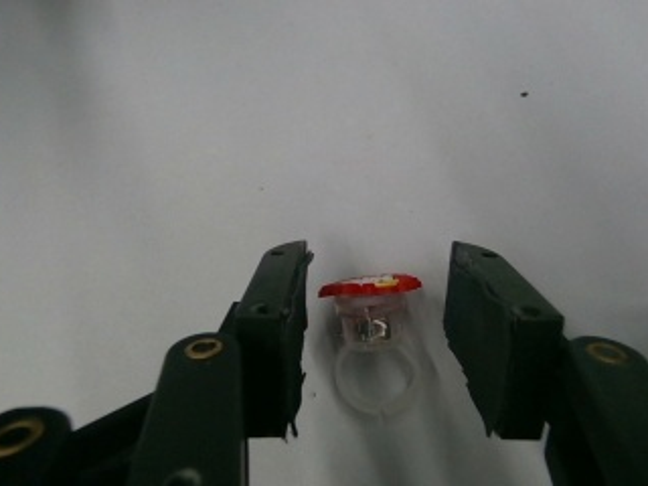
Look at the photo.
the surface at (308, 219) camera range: 12.7 cm.
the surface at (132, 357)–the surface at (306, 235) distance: 6.0 cm.
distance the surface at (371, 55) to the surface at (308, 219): 5.8 cm.
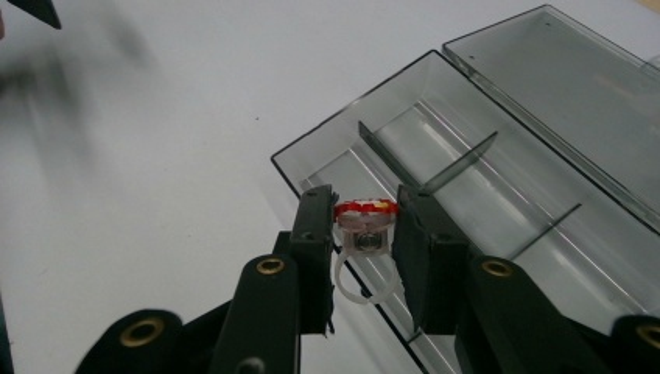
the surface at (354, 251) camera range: 8.9 cm.
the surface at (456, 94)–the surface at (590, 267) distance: 13.1 cm.
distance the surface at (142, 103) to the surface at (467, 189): 27.1 cm.
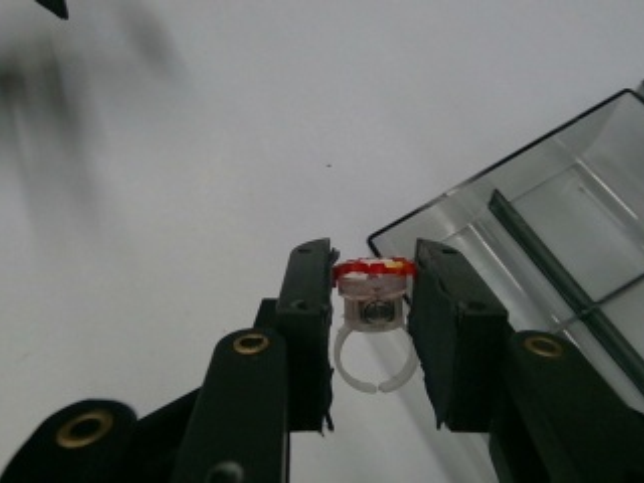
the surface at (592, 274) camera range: 18.8 cm.
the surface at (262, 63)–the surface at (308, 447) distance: 22.3 cm.
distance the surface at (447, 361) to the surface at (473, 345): 0.6 cm.
